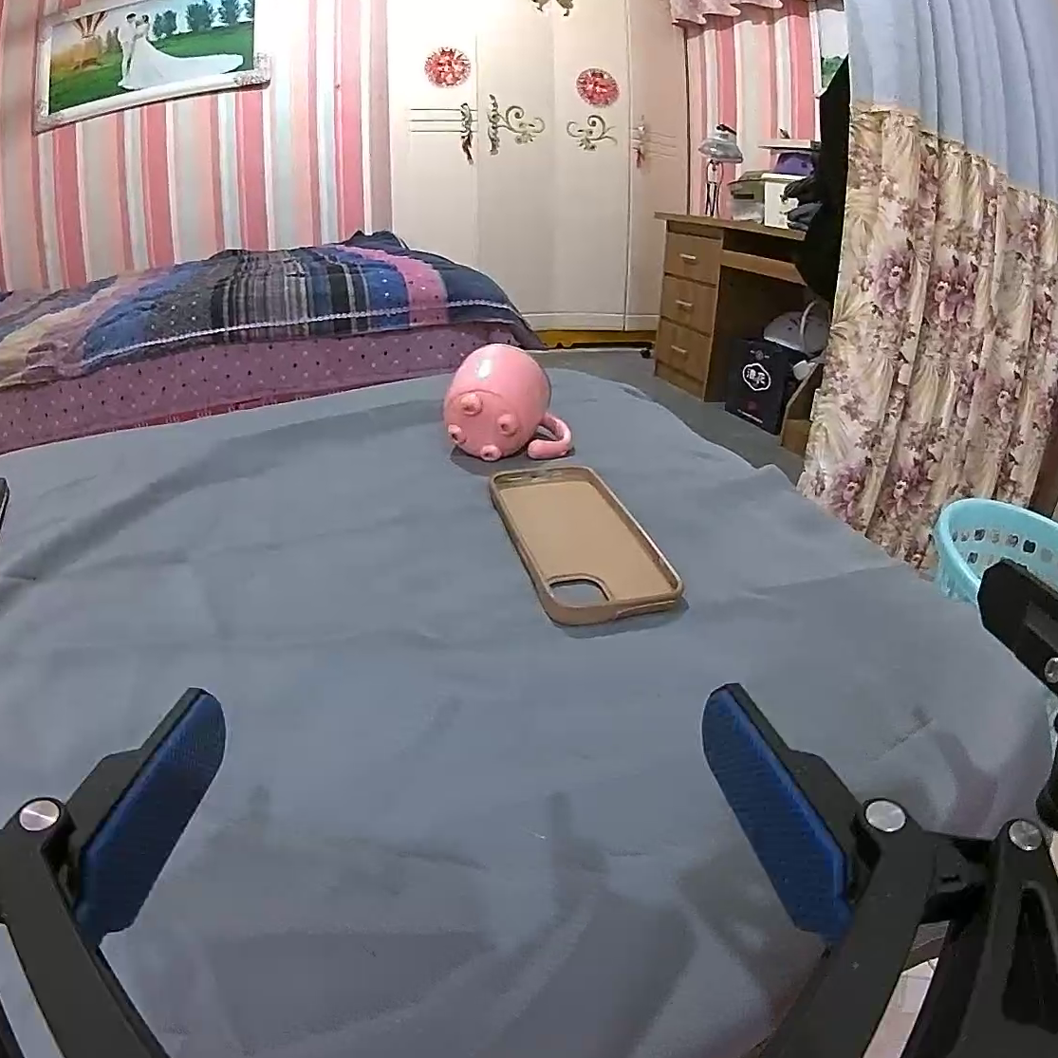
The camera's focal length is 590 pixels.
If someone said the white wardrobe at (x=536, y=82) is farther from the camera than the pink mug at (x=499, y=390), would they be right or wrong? right
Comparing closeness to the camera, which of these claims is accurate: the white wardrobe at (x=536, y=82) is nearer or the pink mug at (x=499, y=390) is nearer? the pink mug is nearer
